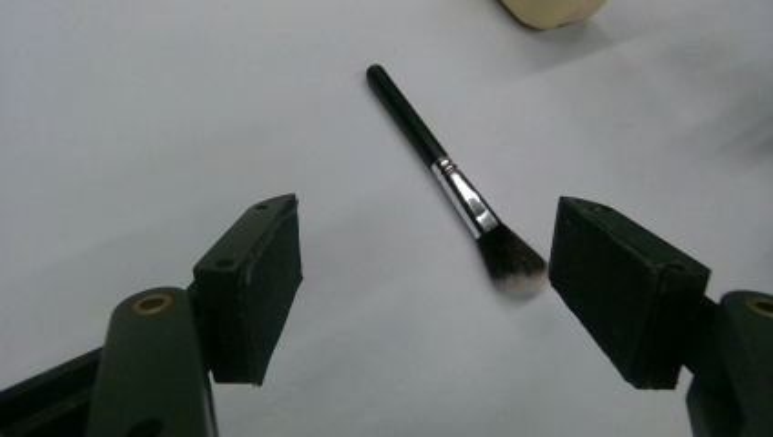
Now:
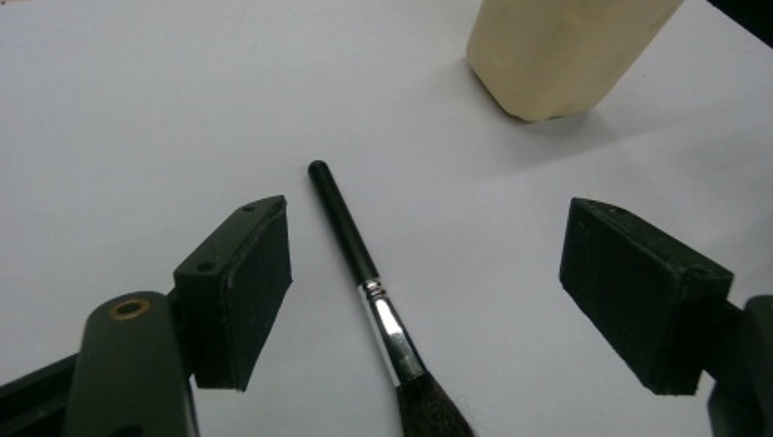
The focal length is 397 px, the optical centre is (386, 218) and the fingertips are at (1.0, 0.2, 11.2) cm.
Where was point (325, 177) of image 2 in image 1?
[384, 78]
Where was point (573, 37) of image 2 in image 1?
out of view
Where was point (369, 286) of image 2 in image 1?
[442, 163]
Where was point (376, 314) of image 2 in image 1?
[452, 185]
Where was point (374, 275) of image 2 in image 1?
[444, 154]
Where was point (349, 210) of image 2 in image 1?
[410, 104]
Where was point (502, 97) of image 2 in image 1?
[517, 7]
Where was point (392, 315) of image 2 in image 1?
[467, 185]
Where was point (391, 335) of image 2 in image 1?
[468, 201]
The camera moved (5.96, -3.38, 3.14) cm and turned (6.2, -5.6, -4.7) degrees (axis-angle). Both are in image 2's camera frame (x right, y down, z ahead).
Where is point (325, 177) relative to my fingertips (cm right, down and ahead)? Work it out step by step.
In image 1: (384, 78)
Lens distortion: small
Without the rotation = (384, 78) rotated by (-6.2, 5.6, 4.7) degrees = (432, 126)
Disparity in x = 432 - 325 = 107 px
Pixels from centre = 432 - 386 = 46 px
Depth = (focal length * move right - pixels from centre * move ahead) / disparity = (397 * 5.96 - 46 * 3.14) / 107 = (2366.12 - 144.44) / 107 = 2221.68 / 107 = 20.8 cm
Right of the camera = (x - centre x) * depth / focal length = (325 - 386) * 20.8 / 397 = -3.2 cm
Down from the camera = (y - centre y) * depth / focal length = (177 - 218) * 20.8 / 397 = -2.1 cm
Offset = (right, down, depth) - fingertips = (-3.2, -2.1, 20.8) - (1.0, 0.2, 11.2) = (-4.2, -2.3, 9.6) cm
Between the fingers? no
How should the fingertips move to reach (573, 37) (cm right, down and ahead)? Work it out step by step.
In image 1: out of view, so can't triangulate
Depth: about 20.5 cm
Right of the camera: about 9.7 cm
Down from the camera: about -9.5 cm
Offset = (right, down, depth) - fingertips = (9.7, -9.5, 20.5) - (1.0, 0.2, 11.2) = (8.7, -9.7, 9.3) cm
Between the fingers? no
